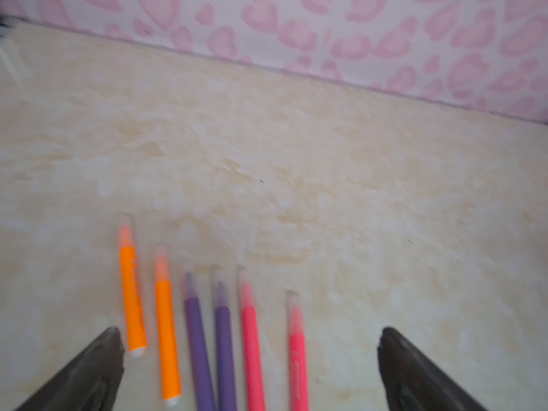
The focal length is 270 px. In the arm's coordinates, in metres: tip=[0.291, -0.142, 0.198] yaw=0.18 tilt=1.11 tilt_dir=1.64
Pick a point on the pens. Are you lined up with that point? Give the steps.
Pens: at (198, 349)
Going straight down, the gripper lands at: (207, 374)
Gap right in the picture ~ -0.010 m
Gap up in the picture ~ 0.018 m
Picture right, in the arm's axes = (cos(yaw), sin(yaw)) = (cos(0.18), sin(0.18)) = (0.984, 0.179)
Picture up, in the arm's axes = (-sin(yaw), cos(yaw)) = (-0.179, 0.984)
Move = gap right * picture right + gap up * picture up = -0.010 * (0.984, 0.179) + 0.018 * (-0.179, 0.984) = (-0.013, 0.016) m
Target = tip + move = (0.291, -0.142) + (-0.013, 0.016) = (0.278, -0.126) m
Length of the move = sqrt((-0.013)**2 + 0.016**2) = 0.021 m
Lined up (within 0.02 m)? 0.021 >= 0.02, so no
